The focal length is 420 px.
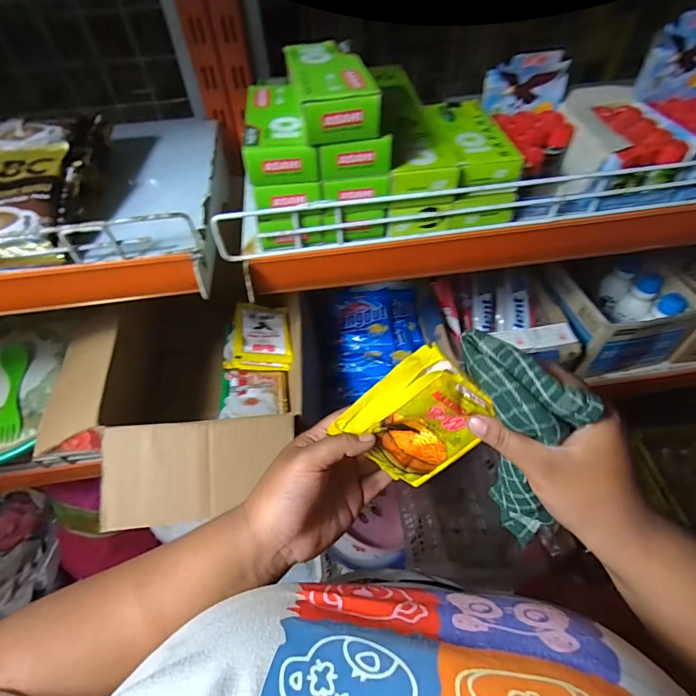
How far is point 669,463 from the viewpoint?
1397 millimetres

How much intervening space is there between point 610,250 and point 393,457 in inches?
12.21

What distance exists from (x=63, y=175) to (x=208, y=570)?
0.368m

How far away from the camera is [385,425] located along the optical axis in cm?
31.5

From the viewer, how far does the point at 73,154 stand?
0.400 meters

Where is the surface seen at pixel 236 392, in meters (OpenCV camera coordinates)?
(-0.159, 0.063, 0.593)

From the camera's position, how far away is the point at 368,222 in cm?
36.1

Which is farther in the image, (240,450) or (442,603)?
(240,450)

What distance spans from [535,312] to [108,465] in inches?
24.07

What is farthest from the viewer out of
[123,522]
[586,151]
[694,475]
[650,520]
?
[694,475]

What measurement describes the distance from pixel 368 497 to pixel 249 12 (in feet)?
1.840

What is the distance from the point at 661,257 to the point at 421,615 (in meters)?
0.629

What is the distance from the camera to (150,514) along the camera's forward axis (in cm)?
42.3

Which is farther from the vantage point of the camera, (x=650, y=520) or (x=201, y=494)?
(x=201, y=494)

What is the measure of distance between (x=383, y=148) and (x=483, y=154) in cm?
9.0

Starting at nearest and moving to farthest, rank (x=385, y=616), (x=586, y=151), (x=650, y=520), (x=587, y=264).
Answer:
1. (x=385, y=616)
2. (x=650, y=520)
3. (x=586, y=151)
4. (x=587, y=264)

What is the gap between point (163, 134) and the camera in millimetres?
531

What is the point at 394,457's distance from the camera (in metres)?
0.328

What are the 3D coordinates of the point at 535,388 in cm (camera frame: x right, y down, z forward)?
(11.6, 2.5, 25.8)

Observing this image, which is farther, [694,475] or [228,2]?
[694,475]

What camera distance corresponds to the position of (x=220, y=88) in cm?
55.2

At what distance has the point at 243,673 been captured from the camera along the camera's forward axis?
0.185 m

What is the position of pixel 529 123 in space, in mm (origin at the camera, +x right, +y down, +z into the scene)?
(171, -212, 392)
